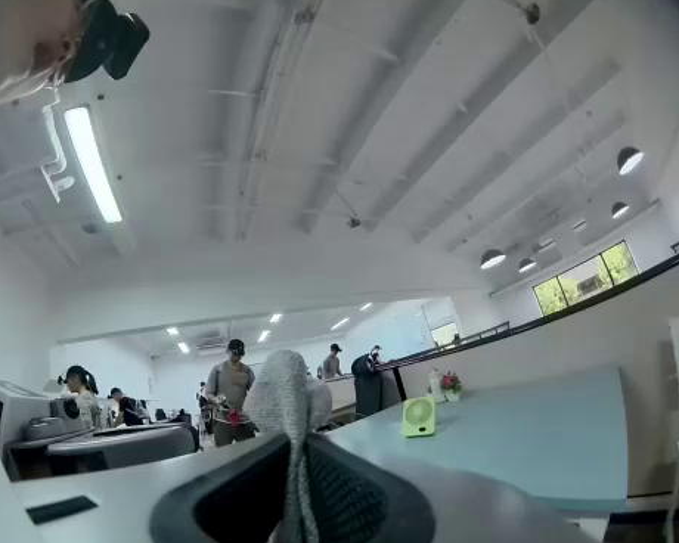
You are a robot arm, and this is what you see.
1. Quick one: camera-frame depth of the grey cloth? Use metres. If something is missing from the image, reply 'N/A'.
0.09
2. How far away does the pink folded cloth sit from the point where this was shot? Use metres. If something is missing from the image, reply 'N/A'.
N/A
